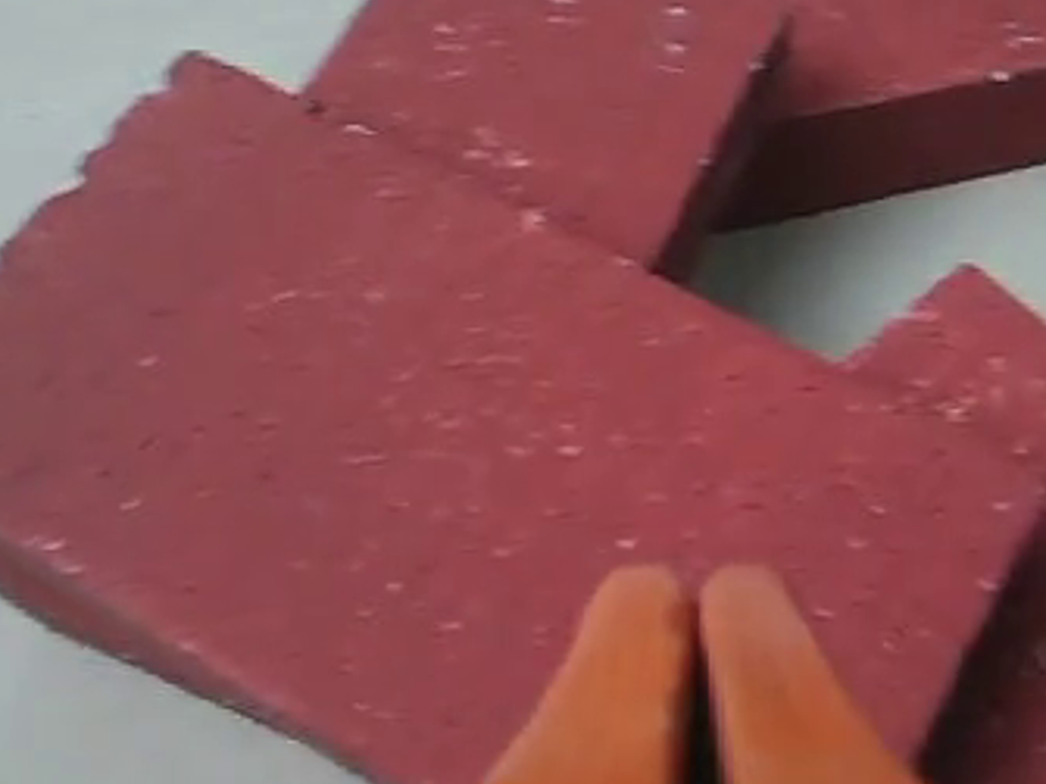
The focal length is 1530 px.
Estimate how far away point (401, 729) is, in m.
0.307
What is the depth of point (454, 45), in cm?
43.7
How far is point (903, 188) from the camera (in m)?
0.548
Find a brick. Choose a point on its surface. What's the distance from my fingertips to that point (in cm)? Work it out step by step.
Where the fingertips would meet: at (697, 689), depth ≈ 12.0 cm
Brick: at (279, 395), depth ≈ 34.2 cm
Ahead = object depth - fingertip depth = 34.2 - 12.0 = 22.2 cm
Right of the fingertips ≈ -9.0 cm
Down from the fingertips ≈ -0.6 cm
Total distance = √(ahead² + right² + down²) = √(22.2² + (-9.0)² + (-0.6)²) = 24.0 cm
